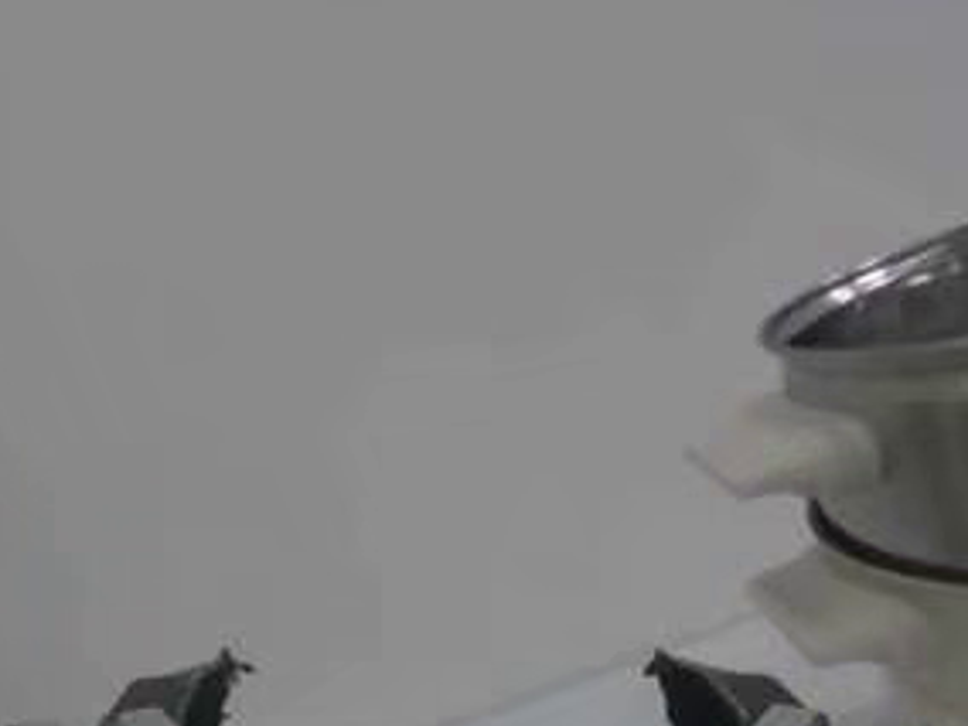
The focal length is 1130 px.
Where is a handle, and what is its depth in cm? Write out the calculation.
Pixel: (785, 448)
Edges: (693, 451), (873, 442)
Size in pixels = √((873 - 693)² + (451 - 442)²) = 180 px
Real size ≈ 6.0 cm
Depth = focal length · real size / size in pixels = 1130 · 6.0 / 180 = 37.7 cm
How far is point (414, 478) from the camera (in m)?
0.677
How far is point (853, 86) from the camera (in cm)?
66.5
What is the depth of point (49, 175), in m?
0.626
